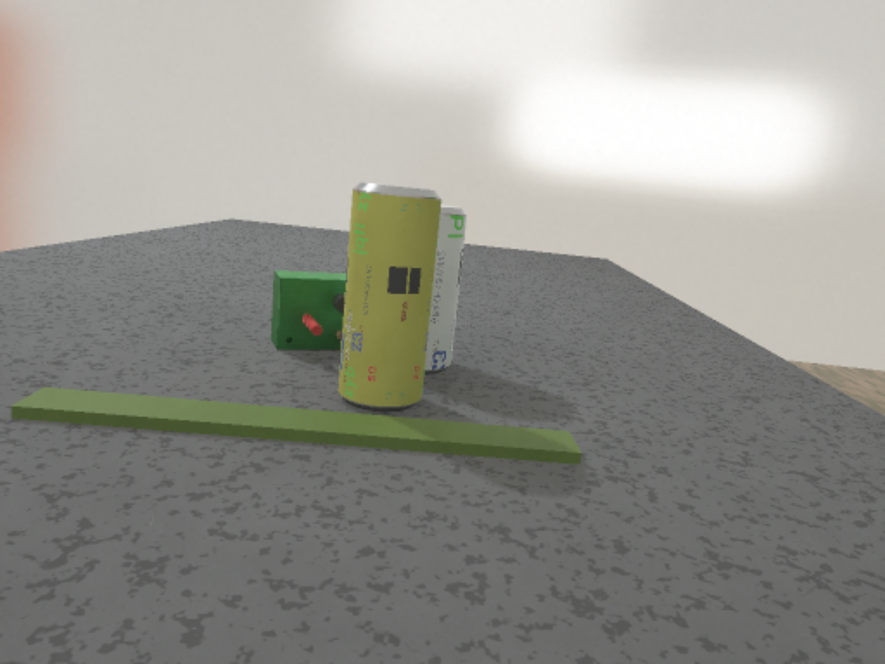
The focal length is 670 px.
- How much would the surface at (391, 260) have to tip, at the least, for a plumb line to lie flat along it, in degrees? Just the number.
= 0
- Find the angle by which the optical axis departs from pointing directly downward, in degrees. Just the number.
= 77
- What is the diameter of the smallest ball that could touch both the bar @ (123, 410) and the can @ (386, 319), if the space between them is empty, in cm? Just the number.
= 2.0
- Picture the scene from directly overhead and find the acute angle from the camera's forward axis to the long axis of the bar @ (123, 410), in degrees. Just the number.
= 87
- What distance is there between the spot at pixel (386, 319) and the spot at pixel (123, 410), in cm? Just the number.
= 14.8
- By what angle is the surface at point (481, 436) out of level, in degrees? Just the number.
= 1
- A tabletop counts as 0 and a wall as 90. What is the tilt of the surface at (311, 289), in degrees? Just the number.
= 90
